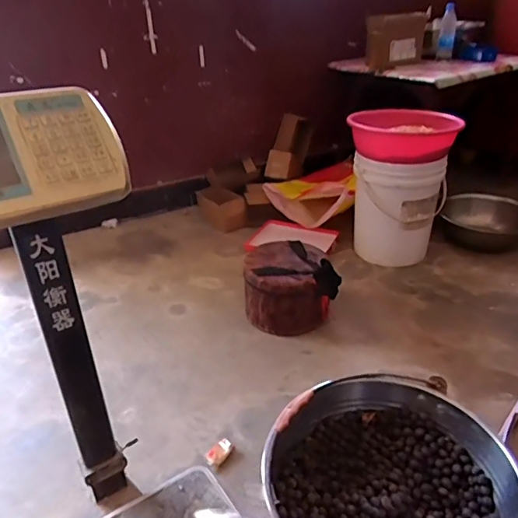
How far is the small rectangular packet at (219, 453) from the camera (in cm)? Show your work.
Edges: (230, 441), (208, 464)
Actual size ≈ 6.7 cm
Size in the image = √((230 - 208)² + (464 - 441)²) = 32 px
Focal length ≈ 460 px
Distance = focal length × actual size / size in the image = 460 × 6.7 / 32 = 96.3 cm
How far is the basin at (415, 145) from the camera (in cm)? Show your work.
Edges: (347, 124), (465, 124)
Actual size ≈ 41.1 cm
Size in the image = 465 - 347 = 118 px
Distance = focal length × actual size / size in the image = 460 × 41.1 / 118 = 160.2 cm
